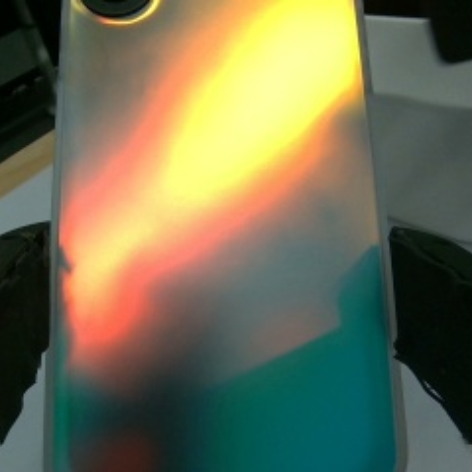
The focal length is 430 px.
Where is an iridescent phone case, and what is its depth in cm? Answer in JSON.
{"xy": [221, 370], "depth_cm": 8.1}
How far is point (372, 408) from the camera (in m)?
0.08
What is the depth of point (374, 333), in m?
0.08
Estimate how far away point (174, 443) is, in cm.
8.0
